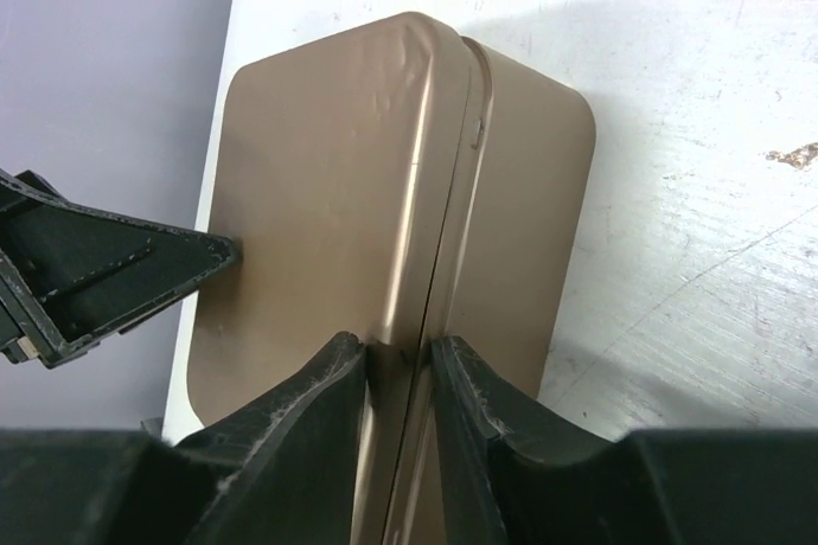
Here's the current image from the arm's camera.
Question: Would a 50 millimeters advance of the TCP along its approach vector fall short of the square gold-brown metal tin at pixel (x=404, y=147)?
Answer: No.

